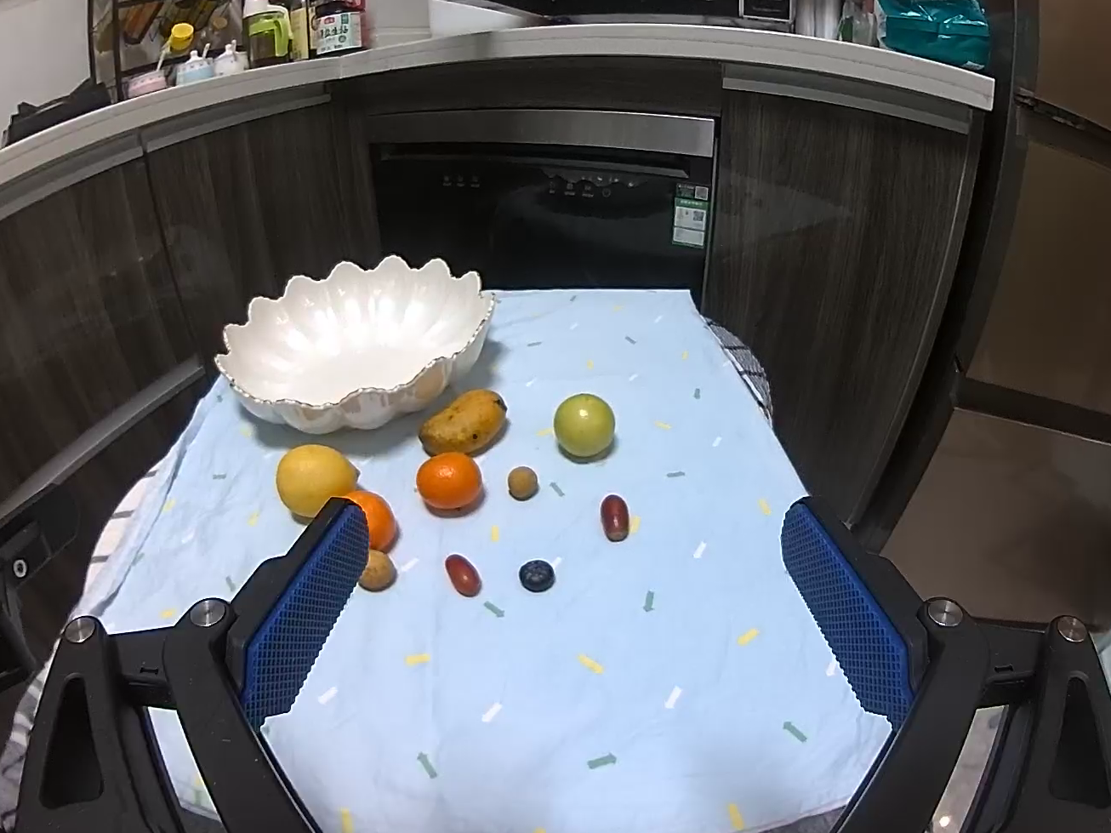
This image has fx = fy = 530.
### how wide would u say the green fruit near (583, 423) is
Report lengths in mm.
47 millimeters.

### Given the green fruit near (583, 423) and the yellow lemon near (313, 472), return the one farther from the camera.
The green fruit.

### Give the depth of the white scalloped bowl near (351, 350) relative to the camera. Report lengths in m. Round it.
0.55 meters.

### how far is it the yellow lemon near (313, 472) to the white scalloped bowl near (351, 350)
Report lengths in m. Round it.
0.24 meters.

